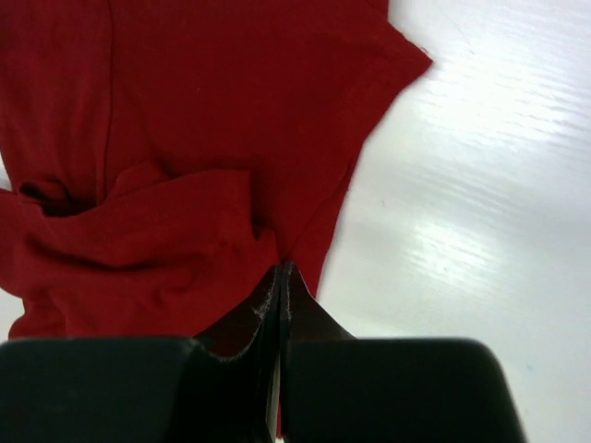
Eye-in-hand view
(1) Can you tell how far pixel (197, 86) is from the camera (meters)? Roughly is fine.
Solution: 0.20 m
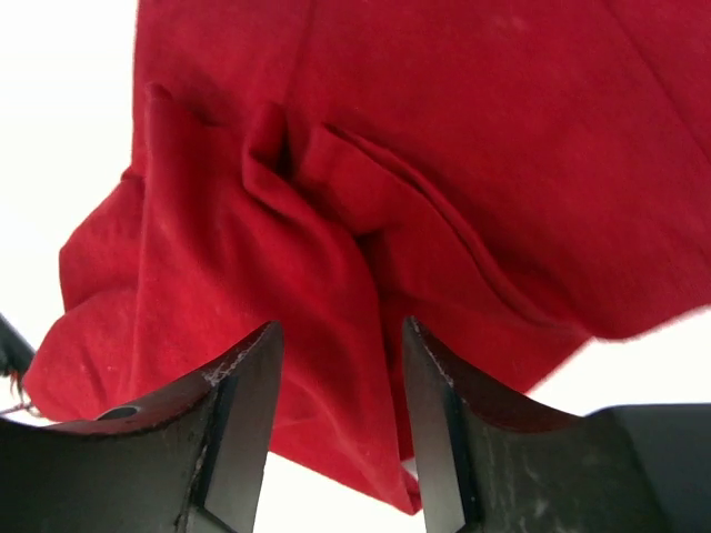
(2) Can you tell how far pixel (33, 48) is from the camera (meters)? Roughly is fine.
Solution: 0.27 m
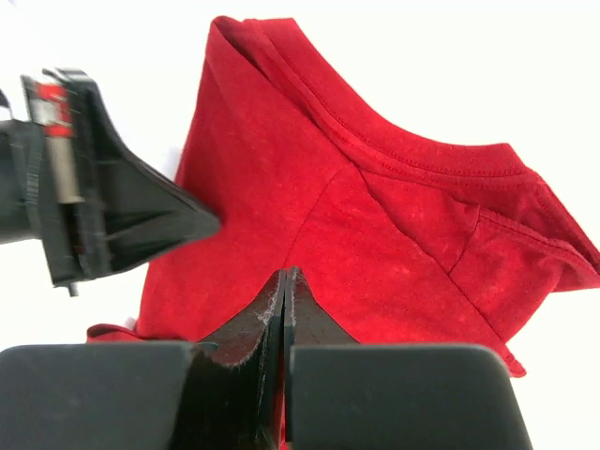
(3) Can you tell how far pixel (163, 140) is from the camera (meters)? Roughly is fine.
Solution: 0.26 m
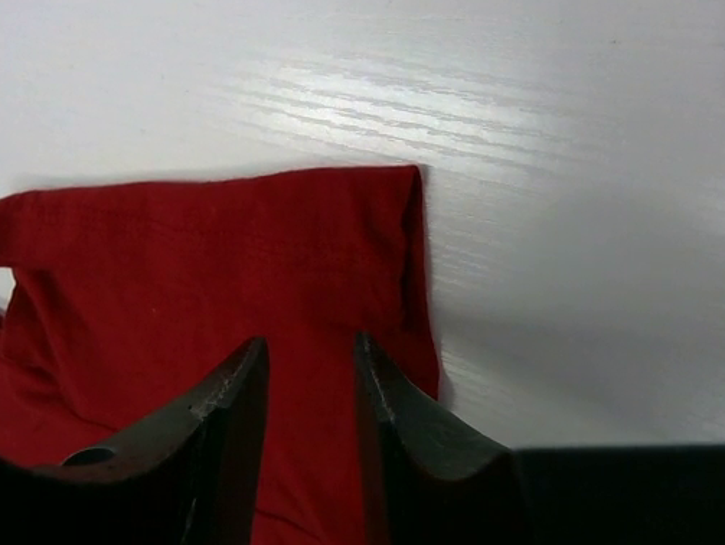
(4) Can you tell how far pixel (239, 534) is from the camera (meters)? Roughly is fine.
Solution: 0.10 m
